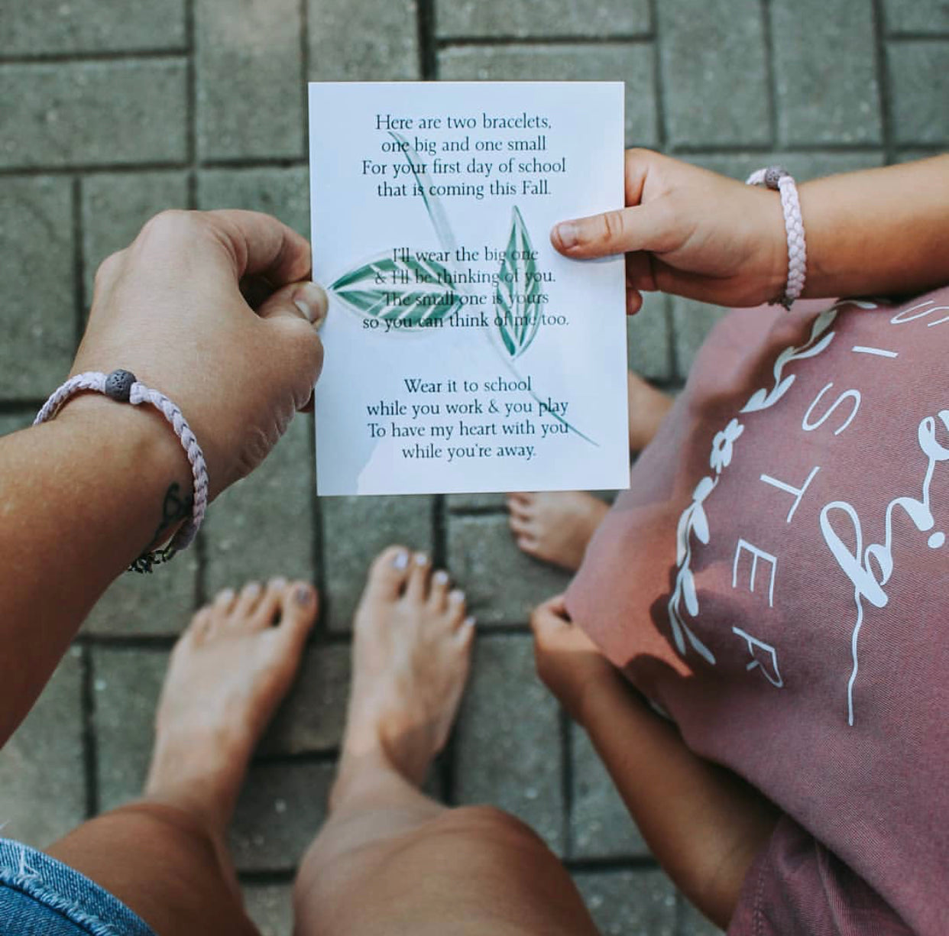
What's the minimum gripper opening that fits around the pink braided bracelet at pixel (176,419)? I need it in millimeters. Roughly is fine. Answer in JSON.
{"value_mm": 69}

